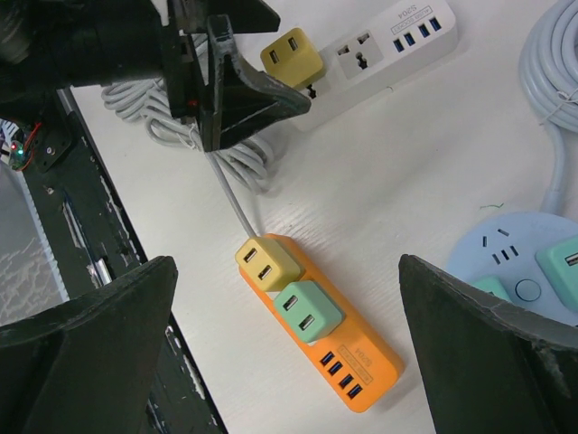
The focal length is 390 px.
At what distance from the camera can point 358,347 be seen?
29.7 centimetres

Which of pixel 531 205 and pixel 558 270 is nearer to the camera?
pixel 558 270

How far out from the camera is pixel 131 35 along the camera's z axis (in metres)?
0.216

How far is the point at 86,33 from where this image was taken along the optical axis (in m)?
0.209

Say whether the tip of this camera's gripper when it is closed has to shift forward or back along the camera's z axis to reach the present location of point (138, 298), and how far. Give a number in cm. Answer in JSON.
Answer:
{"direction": "back", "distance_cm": 3.6}

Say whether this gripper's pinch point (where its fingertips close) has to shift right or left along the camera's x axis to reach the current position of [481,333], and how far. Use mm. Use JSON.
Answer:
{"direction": "right", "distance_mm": 44}

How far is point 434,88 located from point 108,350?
0.324 meters

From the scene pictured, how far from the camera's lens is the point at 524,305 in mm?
260

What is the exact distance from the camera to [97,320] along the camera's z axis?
0.090m

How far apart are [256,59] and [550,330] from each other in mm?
392

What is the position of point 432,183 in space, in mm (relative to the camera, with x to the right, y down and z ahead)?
(119, -28, 322)

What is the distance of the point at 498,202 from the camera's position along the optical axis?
0.300 meters

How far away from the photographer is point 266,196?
0.384 metres

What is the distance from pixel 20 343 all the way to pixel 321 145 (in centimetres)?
32.2

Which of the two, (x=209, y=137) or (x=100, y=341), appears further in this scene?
(x=209, y=137)

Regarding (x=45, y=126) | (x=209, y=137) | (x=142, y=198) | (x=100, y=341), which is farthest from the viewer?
(x=45, y=126)

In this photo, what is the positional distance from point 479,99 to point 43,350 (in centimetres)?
33.9

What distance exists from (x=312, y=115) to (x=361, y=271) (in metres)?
0.146

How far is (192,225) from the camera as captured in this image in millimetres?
415

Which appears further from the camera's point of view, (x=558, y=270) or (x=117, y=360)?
(x=558, y=270)

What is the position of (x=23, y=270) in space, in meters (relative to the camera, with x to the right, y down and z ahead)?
(-0.353, 0.071, 0.514)

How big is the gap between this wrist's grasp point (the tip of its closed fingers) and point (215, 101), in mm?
123

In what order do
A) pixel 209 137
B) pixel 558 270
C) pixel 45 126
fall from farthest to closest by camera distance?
pixel 45 126 > pixel 209 137 > pixel 558 270

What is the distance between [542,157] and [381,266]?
0.147 meters

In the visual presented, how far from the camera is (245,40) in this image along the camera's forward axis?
42.1cm

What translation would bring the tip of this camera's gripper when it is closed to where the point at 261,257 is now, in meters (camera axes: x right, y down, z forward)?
(-0.019, 0.013, 0.141)

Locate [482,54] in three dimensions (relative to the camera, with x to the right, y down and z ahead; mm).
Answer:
(160, -134, 320)
